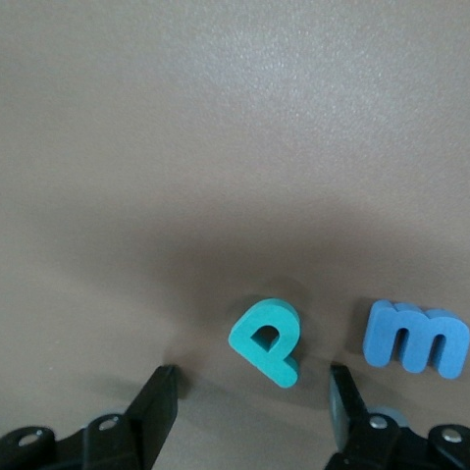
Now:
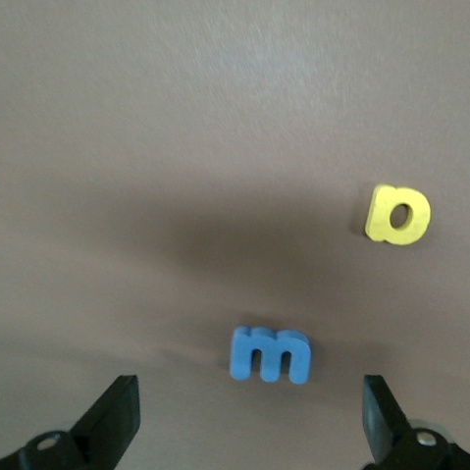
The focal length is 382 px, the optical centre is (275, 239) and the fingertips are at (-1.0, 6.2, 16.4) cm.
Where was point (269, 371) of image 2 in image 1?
[414, 358]
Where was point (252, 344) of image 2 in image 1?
[399, 321]
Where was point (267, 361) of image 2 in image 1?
[414, 345]
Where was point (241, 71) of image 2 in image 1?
out of view
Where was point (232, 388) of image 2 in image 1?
[365, 375]
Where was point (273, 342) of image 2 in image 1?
[425, 321]
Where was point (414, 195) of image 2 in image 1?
out of view
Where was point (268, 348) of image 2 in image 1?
[417, 328]
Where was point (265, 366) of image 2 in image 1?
[410, 351]
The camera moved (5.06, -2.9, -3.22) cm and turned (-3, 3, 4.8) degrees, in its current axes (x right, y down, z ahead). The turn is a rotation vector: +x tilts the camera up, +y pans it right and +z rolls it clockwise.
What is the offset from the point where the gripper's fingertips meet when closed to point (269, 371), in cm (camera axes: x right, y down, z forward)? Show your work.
Match in image 1: (414, 358)
Lens distortion: small
Corrected for the turn = (414, 358) rotated by (3, -3, -4.8) degrees = (398, 324)
Shift in x = 398 - 269 = 129 px
Pixels from centre = 398 - 275 = 123 px
Depth = (focal length * move right - pixels from centre * move ahead) / shift = (382 * 5.06 - 123 * (-3.22)) / 129 = (1932.92 - (-396.06)) / 129 = 2328.98 / 129 = 18.1 cm
Right of the camera = (x - centre x) * depth / focal length = (269 - 275) * 18.1 / 382 = -0.3 cm
Down from the camera = (y - centre y) * depth / focal length = (371 - 239) * 18.1 / 382 = 6.3 cm
Offset = (right, down, depth) - fingertips = (-0.3, 6.3, 18.1) - (-1.0, 6.2, 16.4) = (0.7, 0.1, 1.7) cm
Between the fingers? no
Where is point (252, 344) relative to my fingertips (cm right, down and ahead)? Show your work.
Match in image 1: (399, 321)
Lens distortion: small
Corrected for the turn = (399, 321) rotated by (3, -3, -4.8) degrees = (382, 290)
Shift in x = 382 - 252 = 130 px
Pixels from centre = 382 - 275 = 107 px
Depth = (focal length * move right - pixels from centre * move ahead) / shift = (382 * 5.06 - 107 * (-3.22)) / 130 = (1932.92 - (-344.54)) / 130 = 2277.46 / 130 = 17.5 cm
Right of the camera = (x - centre x) * depth / focal length = (252 - 275) * 17.5 / 382 = -1.1 cm
Down from the camera = (y - centre y) * depth / focal length = (344 - 239) * 17.5 / 382 = 4.8 cm
Offset = (right, down, depth) - fingertips = (-1.1, 4.8, 17.5) - (-1.0, 6.2, 16.4) = (-0.1, -1.4, 1.1) cm
Between the fingers? maybe
